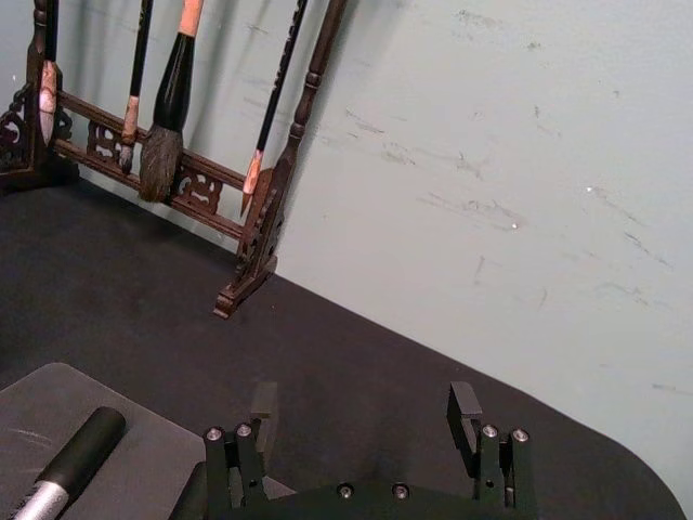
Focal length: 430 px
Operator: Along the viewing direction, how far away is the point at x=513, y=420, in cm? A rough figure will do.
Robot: 38 centimeters.
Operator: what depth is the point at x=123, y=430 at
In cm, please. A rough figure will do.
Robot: 25 centimeters.
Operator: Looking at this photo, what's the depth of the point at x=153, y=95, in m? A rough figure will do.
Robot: 0.43 meters.
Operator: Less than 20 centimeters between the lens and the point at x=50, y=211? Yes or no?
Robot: No.
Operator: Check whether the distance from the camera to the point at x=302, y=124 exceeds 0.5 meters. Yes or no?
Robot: No.
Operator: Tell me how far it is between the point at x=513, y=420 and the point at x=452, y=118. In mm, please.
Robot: 272 millimeters.
